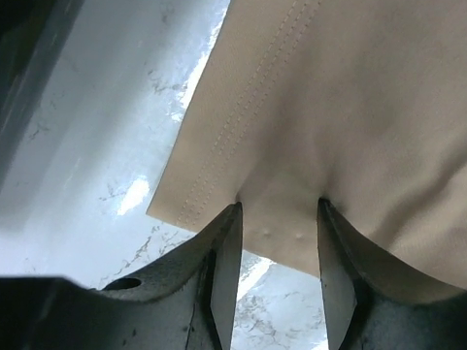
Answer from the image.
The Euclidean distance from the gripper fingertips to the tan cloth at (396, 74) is 67 millimetres.
